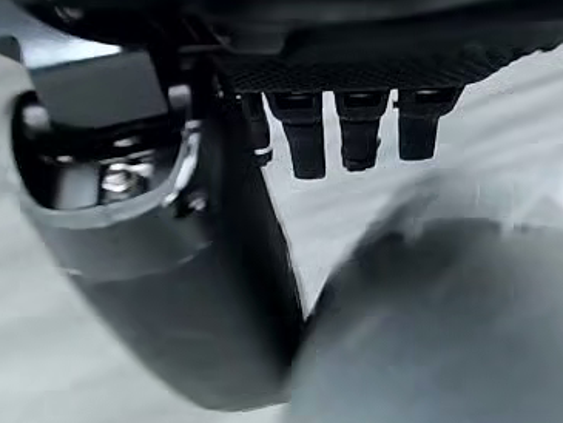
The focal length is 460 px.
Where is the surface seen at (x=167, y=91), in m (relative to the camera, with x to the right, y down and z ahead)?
(-0.014, -0.015, 0.061)

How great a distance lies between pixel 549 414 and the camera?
0.124 meters

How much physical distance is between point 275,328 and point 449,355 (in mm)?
84

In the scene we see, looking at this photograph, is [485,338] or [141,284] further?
[485,338]

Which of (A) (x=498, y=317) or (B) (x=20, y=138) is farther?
(A) (x=498, y=317)

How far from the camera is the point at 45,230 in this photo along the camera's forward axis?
63 mm

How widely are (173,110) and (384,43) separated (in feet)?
0.097

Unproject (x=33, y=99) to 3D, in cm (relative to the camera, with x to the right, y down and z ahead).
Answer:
(-3.3, -1.5, 6.4)

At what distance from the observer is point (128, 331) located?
7.5cm

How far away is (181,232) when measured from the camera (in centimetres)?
6.2

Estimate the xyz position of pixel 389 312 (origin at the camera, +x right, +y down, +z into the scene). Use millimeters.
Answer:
(38, 35, 160)

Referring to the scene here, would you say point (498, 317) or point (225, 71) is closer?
point (225, 71)

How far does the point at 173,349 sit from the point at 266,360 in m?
0.017

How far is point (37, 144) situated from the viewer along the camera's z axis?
2.52 inches

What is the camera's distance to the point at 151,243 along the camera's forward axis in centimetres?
6.2

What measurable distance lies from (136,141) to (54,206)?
1.4cm

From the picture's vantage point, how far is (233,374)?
0.085 meters

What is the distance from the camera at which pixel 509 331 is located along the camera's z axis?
0.491 feet

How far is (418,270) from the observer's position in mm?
177

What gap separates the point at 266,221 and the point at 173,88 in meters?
0.025
